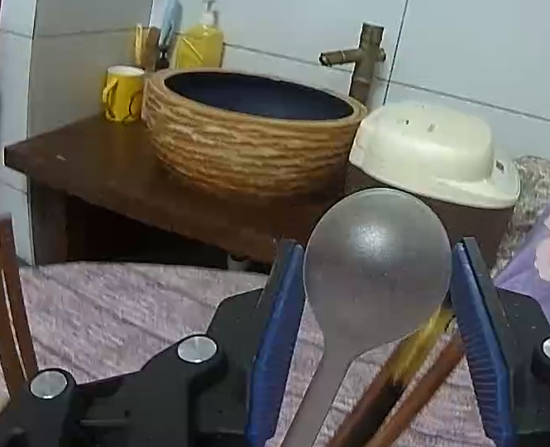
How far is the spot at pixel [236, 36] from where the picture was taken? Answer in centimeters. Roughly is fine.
approximately 109 centimeters

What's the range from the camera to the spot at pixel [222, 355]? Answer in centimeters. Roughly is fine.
approximately 9 centimeters

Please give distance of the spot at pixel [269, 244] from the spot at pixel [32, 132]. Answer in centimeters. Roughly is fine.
approximately 53 centimeters

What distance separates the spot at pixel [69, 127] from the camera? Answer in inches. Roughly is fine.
approximately 38 inches

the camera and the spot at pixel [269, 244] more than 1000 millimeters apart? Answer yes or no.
no

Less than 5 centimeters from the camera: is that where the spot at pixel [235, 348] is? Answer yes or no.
no

